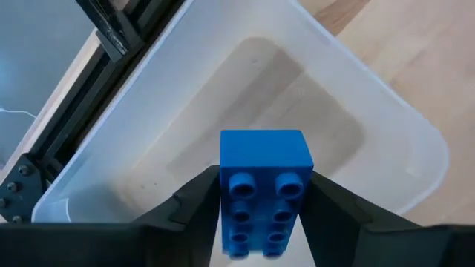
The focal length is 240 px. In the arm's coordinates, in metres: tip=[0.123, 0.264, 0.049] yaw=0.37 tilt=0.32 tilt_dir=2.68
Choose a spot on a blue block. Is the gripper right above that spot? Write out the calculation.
Blue block: pixel (264, 185)
Going straight down, the gripper lands at: (261, 177)
Gap right in the image ~ 0.004 m
Gap up in the image ~ 0.003 m
Image right, in the arm's axes = (cos(yaw), sin(yaw)) = (cos(0.37), sin(0.37)) = (0.932, 0.362)
Image up, in the arm's axes = (-sin(yaw), cos(yaw)) = (-0.362, 0.932)
Move = gap right * image right + gap up * image up = 0.004 * (0.932, 0.362) + 0.003 * (-0.362, 0.932) = (0.003, 0.004) m
Target = tip + move = (0.123, 0.264) + (0.003, 0.004) = (0.126, 0.268) m
Distance to move = sqrt(0.003**2 + 0.004**2) = 0.005 m
Lined up (within 0.02 m)? 0.005 < 0.02, so yes
